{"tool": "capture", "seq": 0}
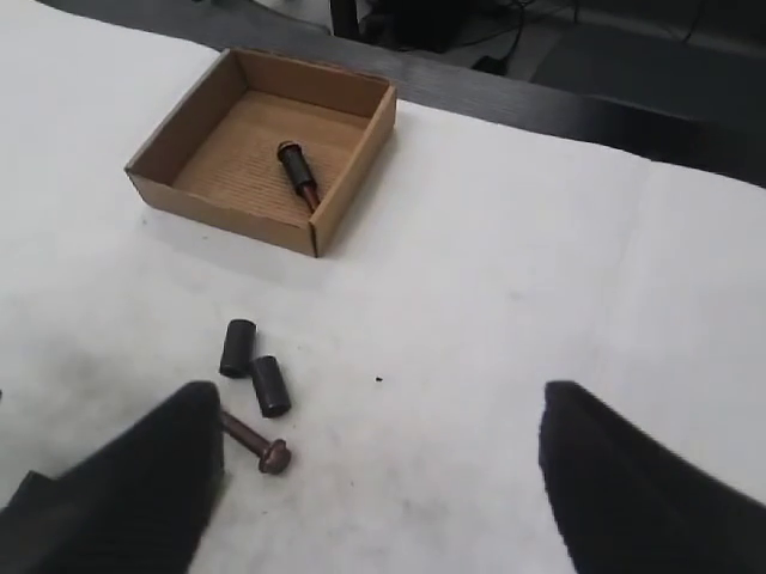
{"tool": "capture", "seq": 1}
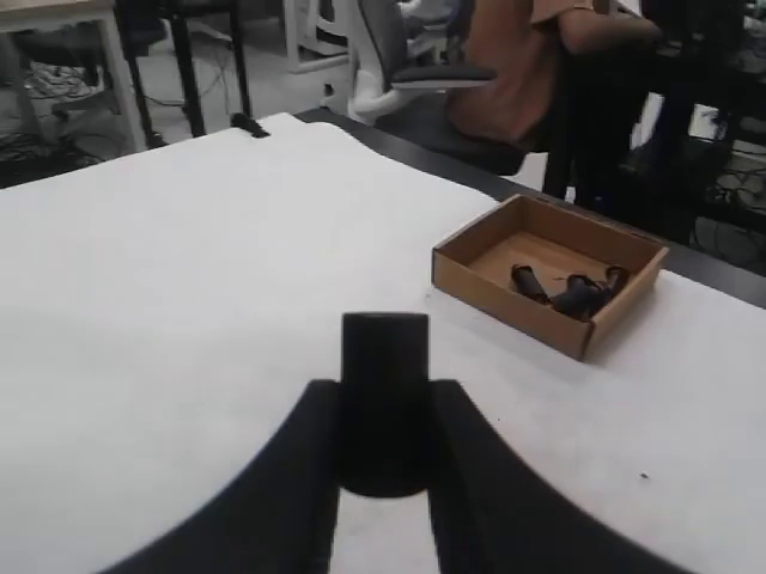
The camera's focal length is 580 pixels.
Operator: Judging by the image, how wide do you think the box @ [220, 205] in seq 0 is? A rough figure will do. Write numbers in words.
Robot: one hundred sixty-one millimetres
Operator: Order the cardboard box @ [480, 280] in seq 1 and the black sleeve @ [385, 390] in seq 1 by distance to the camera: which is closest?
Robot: the black sleeve
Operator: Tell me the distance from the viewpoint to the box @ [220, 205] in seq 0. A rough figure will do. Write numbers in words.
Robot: four hundred nine millimetres
